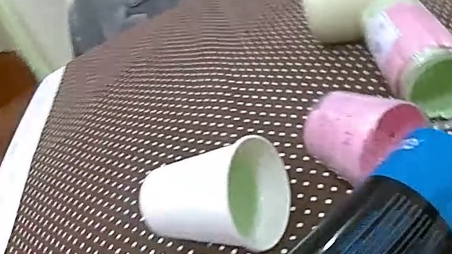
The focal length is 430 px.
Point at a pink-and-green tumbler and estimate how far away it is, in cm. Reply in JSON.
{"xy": [424, 57], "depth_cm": 27.7}
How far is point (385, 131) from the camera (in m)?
0.250
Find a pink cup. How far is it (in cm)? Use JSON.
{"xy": [354, 128], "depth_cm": 25.4}
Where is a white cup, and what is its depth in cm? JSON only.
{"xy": [215, 197], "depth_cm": 24.4}
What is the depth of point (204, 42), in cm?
57.2
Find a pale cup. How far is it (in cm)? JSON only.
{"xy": [350, 1], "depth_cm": 39.6}
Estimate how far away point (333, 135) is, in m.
0.269
